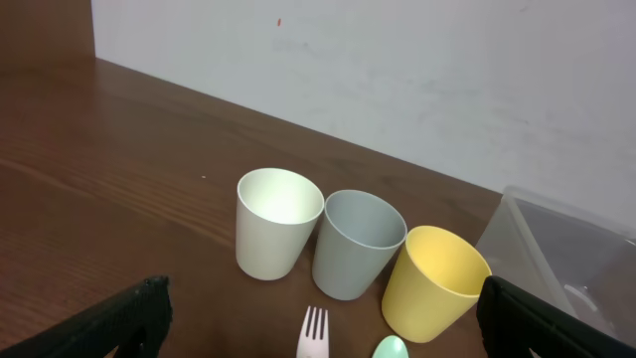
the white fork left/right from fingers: Left by 0.4 cm
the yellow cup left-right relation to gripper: Right
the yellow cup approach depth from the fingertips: 10.7 cm
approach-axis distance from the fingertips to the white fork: 11.5 cm
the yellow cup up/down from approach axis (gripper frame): Down by 11.8 cm
